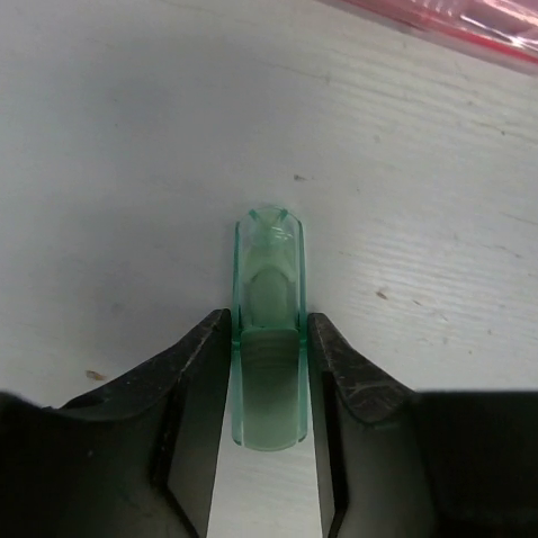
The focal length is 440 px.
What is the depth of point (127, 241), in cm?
14.1
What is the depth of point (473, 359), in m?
0.156
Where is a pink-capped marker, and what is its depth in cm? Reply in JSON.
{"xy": [532, 36], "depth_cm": 11.1}
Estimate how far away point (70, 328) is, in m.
0.152
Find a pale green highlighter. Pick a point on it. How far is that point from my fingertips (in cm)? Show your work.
Where the fingertips would meet: pixel (269, 321), depth ≈ 14.9 cm
Pale green highlighter: pixel (269, 392), depth ≈ 14.5 cm
Forward = object depth − fingertip depth = 14.5 − 14.9 = -0.4 cm
Right of the fingertips ≈ 0.0 cm
Down from the fingertips ≈ 2.3 cm
Total distance = √(forward² + right² + down²) = √((-0.4)² + 0.0² + 2.3²) = 2.3 cm
